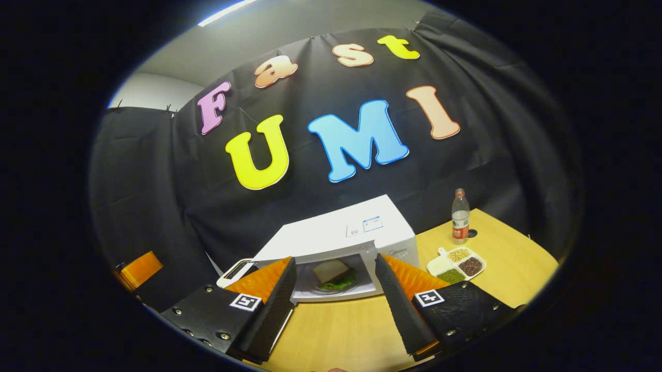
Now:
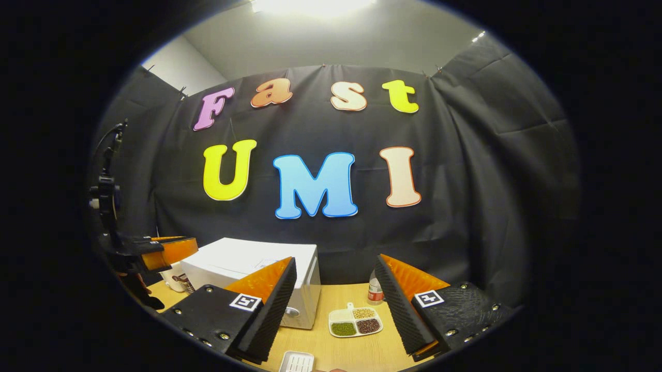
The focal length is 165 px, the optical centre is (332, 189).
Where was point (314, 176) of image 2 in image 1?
[356, 129]
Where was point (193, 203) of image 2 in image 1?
[233, 205]
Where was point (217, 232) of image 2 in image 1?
[273, 223]
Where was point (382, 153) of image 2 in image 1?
[409, 94]
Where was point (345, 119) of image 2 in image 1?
[361, 73]
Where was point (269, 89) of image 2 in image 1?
[269, 68]
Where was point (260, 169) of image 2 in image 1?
[296, 141]
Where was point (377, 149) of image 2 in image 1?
[403, 92]
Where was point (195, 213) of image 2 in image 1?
[239, 212]
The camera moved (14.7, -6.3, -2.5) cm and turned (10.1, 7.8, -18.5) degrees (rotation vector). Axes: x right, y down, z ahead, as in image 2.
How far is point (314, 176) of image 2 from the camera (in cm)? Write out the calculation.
Same point in image 1: (356, 129)
Lens distortion: too large to triangulate
Depth ≈ 66.9 cm
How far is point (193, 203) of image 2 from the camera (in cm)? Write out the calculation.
Same point in image 1: (233, 205)
Lens distortion: too large to triangulate
Depth ≈ 62.7 cm
